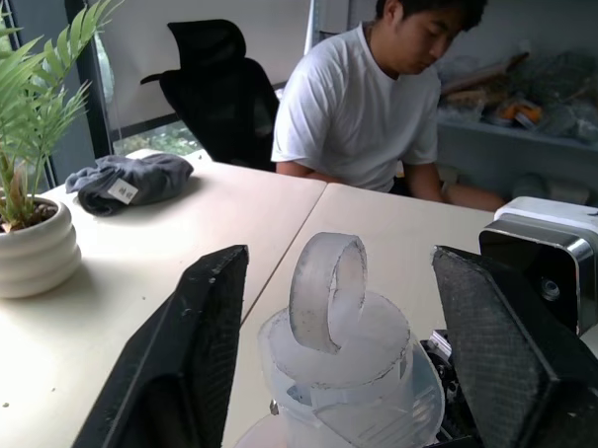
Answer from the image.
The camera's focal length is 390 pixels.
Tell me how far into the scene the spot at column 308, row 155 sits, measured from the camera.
93.4 cm
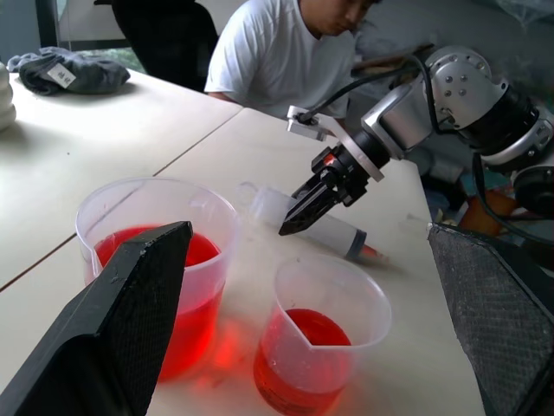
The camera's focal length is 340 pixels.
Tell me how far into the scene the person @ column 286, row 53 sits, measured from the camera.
96.8 cm
